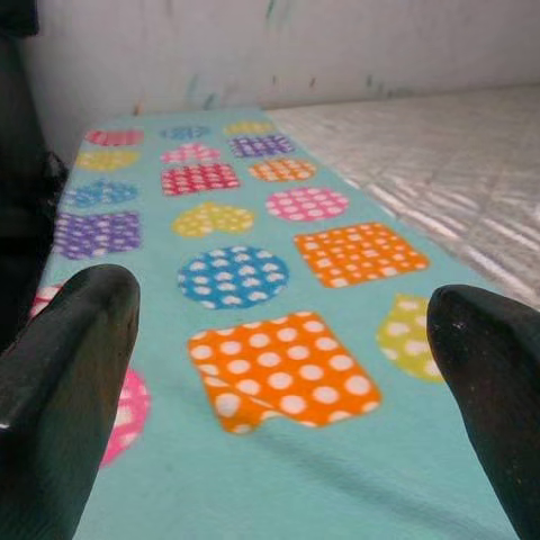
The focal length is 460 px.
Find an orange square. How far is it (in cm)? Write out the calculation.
Position in the image: (366, 252)
Opposite edges: (307, 263), (409, 245)
Apparent span = √((409 − 307)² + (263 − 245)²) = 104 px
Real span ≈ 13.7 cm
Distance from the camera = focal length × real span ÷ apparent span = 460 × 13.7 ÷ 104 = 60.6 cm
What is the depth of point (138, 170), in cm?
89.2
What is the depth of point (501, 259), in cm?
55.0
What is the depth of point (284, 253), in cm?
58.8
